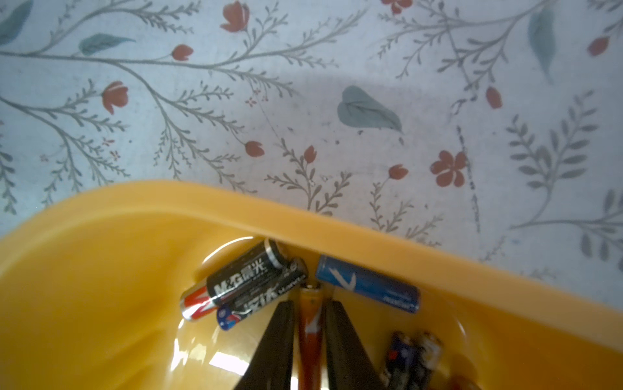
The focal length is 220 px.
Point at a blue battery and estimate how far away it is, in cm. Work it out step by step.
Pixel: (367, 283)
Edges: (318, 265), (419, 302)
Apparent size = sqrt((419 - 318)^2 + (302 - 265)^2) = 108 px
Real size ≈ 4.4 cm
Depth = focal length * real size / apparent size = 220 * 4.4 / 108 = 9.0 cm
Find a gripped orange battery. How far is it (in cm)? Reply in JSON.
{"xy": [309, 324], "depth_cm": 8.8}
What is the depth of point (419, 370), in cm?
8.8
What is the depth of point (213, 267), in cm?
10.2
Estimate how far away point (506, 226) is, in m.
0.099
